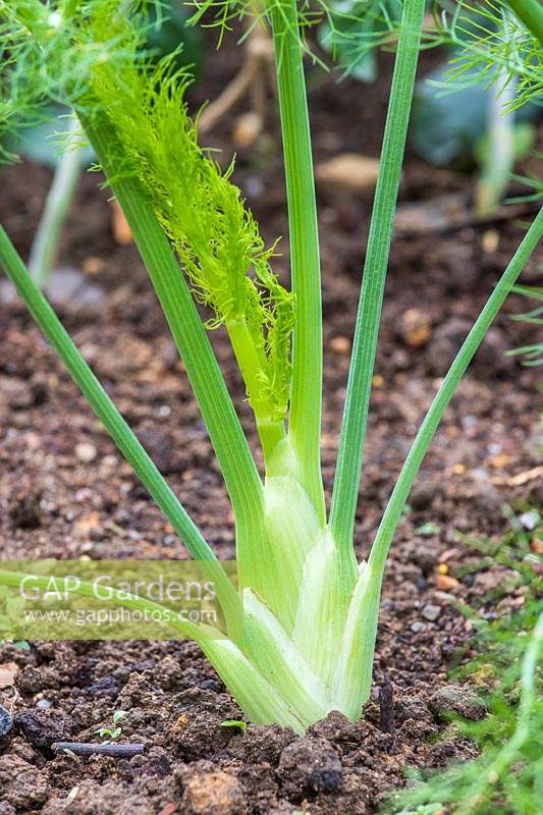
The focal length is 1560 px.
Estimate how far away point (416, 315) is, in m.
1.064
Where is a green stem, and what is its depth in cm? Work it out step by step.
Pixel: (187, 336)
Opposite edges: (96, 119), (258, 526)
Size in the image = √((258 − 96)² + (526 − 119)²) = 438 px
Real size ≈ 17.4 cm
Depth = focal length × real size / size in the image = 1560 × 17.4 / 438 = 62.0 cm
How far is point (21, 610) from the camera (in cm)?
75.0
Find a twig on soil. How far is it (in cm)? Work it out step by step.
Pixel: (99, 749)
Opposite edges: (53, 747), (143, 751)
Size in the image = √((143 − 53)² + (751 − 747)²) = 90 px
Real size ≈ 3.7 cm
Depth = focal length × real size / size in the image = 1560 × 3.7 / 90 = 64.1 cm
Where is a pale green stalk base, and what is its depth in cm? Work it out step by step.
Pixel: (55, 212)
Opposite edges: (37, 283), (77, 122)
Size in the image = √((77 − 37)² + (283 − 122)²) = 166 px
Real size ≈ 11.6 cm
Depth = focal length × real size / size in the image = 1560 × 11.6 / 166 = 109.0 cm
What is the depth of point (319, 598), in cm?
63.7
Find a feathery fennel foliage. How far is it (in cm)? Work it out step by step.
Pixel: (203, 227)
Opposite edges: (126, 71), (285, 414)
Size in the image = √((285 − 126)² + (414 − 71)²) = 378 px
Real size ≈ 15.3 cm
Depth = focal length × real size / size in the image = 1560 × 15.3 / 378 = 63.1 cm
